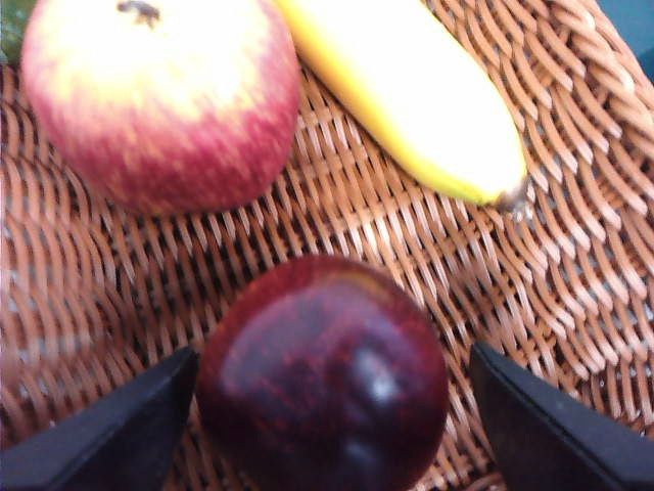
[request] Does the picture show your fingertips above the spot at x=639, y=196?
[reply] No.
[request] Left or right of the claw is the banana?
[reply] Right.
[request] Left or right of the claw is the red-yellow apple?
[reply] Left.
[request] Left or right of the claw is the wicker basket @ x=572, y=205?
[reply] Right.
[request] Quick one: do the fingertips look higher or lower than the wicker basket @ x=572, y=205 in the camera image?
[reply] The fingertips are lower in the camera image.
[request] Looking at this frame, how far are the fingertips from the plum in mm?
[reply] The plum is 28 millimeters away.
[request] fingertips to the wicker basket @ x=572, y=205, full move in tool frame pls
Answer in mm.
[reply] Go 73 millimeters to the right, 32 millimeters up and 36 millimeters forward.
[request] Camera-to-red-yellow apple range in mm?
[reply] It's 106 millimeters away.
